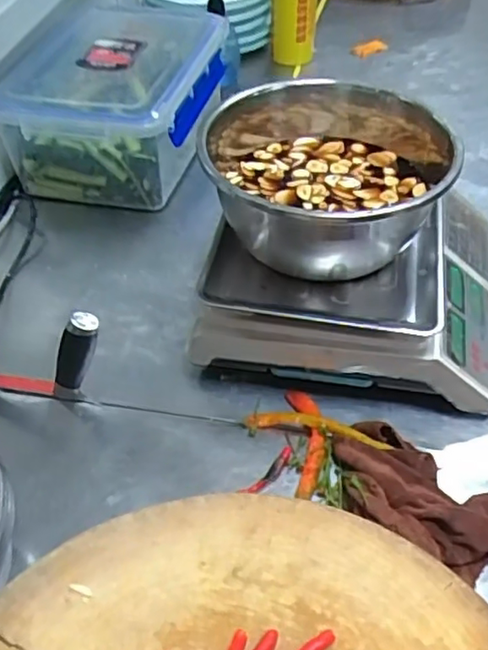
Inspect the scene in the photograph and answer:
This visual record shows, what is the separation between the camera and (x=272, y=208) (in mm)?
553

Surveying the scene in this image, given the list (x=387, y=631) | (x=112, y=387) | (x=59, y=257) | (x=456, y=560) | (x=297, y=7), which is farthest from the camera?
(x=297, y=7)

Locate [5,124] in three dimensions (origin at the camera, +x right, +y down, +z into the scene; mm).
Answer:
(-328, -272, 906)

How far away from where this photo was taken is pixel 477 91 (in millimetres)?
1266

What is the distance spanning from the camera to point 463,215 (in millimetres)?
826

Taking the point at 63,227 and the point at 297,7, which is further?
the point at 297,7

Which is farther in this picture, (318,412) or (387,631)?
(318,412)

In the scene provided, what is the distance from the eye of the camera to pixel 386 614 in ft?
1.295

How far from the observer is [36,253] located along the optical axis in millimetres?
918

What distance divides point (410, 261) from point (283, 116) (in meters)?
0.276

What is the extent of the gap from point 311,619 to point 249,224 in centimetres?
38.7

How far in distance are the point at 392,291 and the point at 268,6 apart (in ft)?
3.030

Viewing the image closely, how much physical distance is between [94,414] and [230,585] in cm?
31.3

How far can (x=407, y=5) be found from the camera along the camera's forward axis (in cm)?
166.6

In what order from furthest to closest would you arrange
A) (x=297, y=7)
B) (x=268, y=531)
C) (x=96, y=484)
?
(x=297, y=7), (x=96, y=484), (x=268, y=531)

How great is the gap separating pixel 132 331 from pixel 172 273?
125 millimetres

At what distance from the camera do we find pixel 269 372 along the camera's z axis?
67.2cm

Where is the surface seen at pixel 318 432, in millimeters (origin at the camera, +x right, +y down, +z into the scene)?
(76, 109, 613)

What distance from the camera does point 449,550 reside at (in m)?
0.507

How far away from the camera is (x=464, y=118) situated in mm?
1161

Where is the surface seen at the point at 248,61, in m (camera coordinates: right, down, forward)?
(0.011, -0.534, 1.349)

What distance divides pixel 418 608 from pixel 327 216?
0.322 m

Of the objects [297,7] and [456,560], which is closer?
[456,560]
